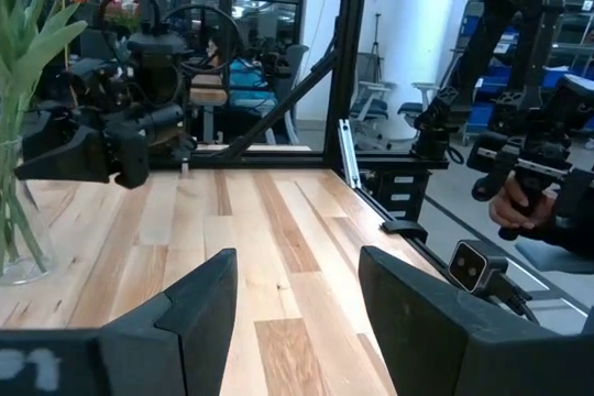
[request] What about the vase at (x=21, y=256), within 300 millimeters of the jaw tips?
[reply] no
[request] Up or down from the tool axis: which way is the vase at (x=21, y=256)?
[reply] down
